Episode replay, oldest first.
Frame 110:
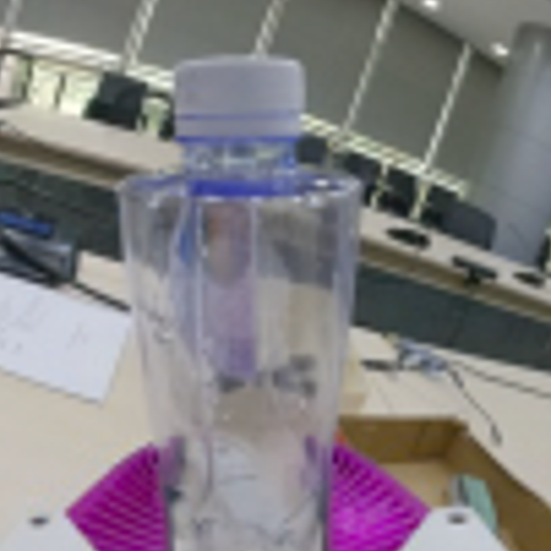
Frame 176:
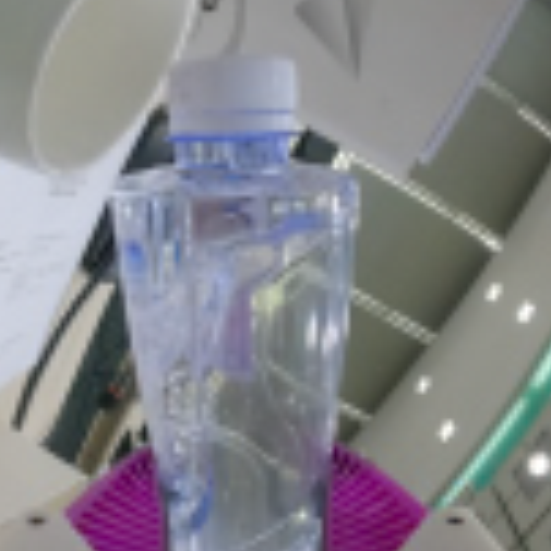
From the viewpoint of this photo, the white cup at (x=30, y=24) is 0.09 m away.
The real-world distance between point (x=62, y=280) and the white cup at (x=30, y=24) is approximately 0.39 m.
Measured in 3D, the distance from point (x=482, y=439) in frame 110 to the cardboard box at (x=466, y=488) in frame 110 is 0.21 m.
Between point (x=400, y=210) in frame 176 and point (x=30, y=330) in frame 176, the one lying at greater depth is point (x=400, y=210) in frame 176.
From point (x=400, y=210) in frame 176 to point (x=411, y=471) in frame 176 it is 2.71 m.
